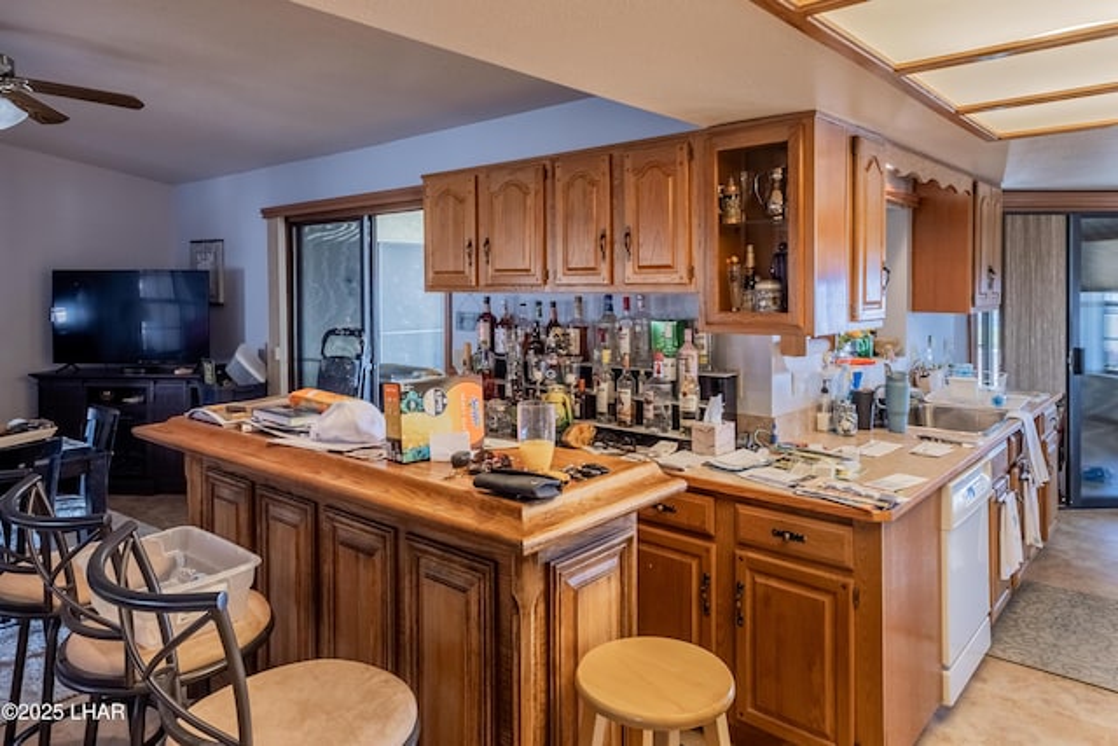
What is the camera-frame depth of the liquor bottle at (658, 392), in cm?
313.7
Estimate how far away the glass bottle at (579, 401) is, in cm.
340.0
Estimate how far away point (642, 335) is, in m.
3.288
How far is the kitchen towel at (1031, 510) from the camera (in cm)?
376.6
